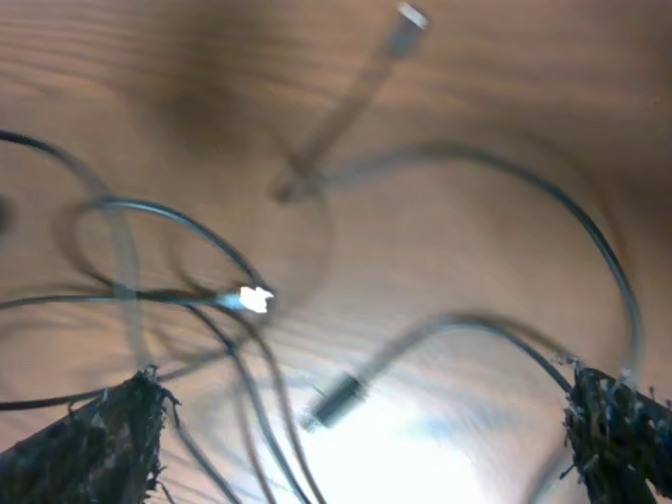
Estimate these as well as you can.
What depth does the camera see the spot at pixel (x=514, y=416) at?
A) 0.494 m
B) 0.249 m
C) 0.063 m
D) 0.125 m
B
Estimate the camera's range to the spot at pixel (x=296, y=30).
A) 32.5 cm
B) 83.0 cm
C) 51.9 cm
A
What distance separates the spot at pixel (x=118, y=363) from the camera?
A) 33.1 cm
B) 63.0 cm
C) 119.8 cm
A
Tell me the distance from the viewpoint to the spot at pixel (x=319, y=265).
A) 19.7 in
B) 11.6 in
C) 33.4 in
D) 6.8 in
B
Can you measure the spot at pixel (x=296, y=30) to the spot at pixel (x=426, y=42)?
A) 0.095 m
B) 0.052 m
A
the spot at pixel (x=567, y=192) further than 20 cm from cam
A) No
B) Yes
B
